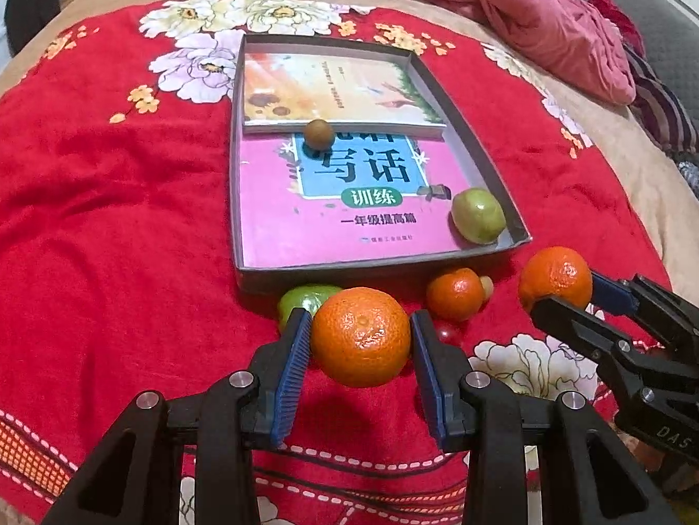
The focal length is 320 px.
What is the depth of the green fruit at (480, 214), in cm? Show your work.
Physical span ~ 3.9 cm
Endpoints: (456, 227), (500, 205)
Span in the image = sqrt((500 - 456)**2 + (227 - 205)**2) = 49 px
Distance = focal length * physical span / span in the image = 320 * 3.9 / 49 = 25.5 cm
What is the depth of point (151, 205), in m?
0.210
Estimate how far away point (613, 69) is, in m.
0.629
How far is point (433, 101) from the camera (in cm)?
34.7
